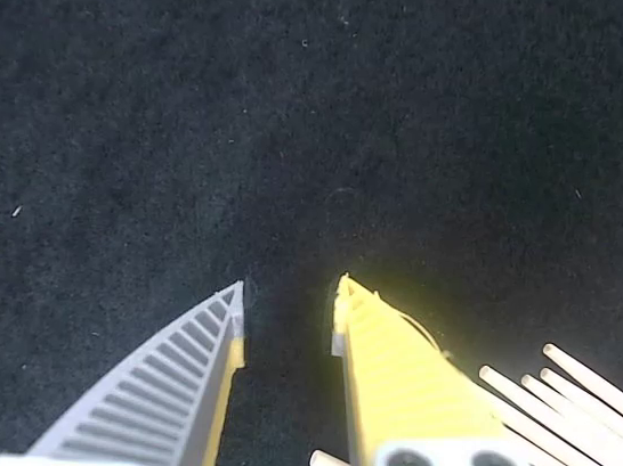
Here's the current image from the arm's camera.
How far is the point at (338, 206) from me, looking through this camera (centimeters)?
15.4 centimeters
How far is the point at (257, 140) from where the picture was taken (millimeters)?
150 millimeters
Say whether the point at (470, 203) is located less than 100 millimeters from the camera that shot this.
no
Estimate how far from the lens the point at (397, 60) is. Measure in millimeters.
153 millimeters
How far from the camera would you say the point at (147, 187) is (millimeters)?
148 millimeters
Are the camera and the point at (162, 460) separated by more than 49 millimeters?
yes
